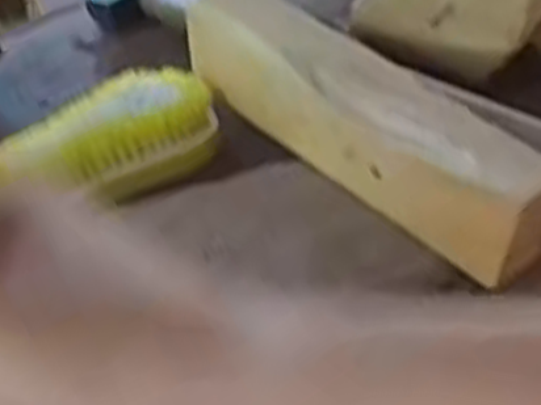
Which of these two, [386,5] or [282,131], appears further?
[386,5]

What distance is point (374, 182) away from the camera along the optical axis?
48.1cm

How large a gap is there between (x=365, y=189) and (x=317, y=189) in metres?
0.03

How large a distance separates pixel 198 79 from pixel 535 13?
0.19 m

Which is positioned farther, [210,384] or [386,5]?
[386,5]

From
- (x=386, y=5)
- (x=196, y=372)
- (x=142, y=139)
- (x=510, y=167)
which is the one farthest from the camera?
(x=386, y=5)

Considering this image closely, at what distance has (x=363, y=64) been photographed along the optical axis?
1.598 feet

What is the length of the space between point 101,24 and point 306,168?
0.637 feet

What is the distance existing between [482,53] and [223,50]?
0.14 meters

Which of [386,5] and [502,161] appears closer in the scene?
[502,161]

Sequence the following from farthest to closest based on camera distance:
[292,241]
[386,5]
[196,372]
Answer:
[386,5] → [292,241] → [196,372]

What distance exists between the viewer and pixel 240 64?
52.1 cm

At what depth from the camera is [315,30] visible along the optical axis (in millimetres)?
507

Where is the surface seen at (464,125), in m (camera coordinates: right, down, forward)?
(0.085, -0.034, 0.453)

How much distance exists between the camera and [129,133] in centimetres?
52.8

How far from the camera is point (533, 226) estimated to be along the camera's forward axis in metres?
0.44

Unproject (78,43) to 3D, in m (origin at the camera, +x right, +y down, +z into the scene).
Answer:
(-0.114, -0.094, 0.636)

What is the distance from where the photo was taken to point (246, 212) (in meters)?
0.50

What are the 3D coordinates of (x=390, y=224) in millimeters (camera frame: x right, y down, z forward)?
(56, 10, 486)

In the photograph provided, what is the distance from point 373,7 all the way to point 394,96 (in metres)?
0.14

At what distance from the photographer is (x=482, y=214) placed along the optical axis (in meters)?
0.43

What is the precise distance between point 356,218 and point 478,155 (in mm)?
76

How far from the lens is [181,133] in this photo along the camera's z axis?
54.1cm
